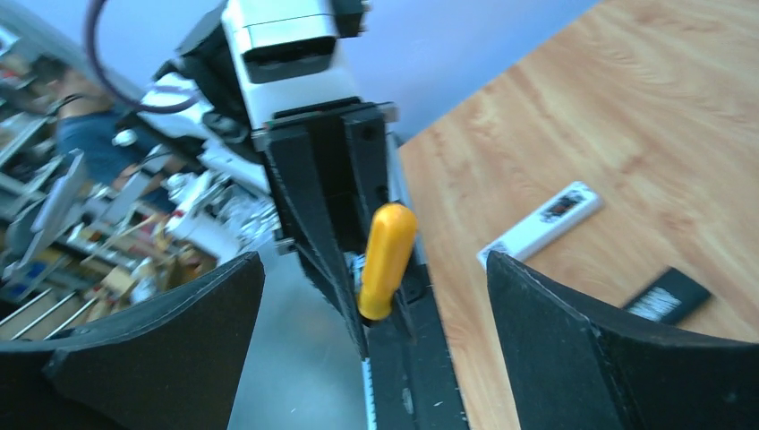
Question: Where should a text box go to avoid covering the white remote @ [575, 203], right or left?
A) left
B) right
Answer: A)

Question: Compared with the spot now at the image centre, does the white remote slip out of the picture earlier or later when the camera turns right?
A) later
B) earlier
Answer: A)

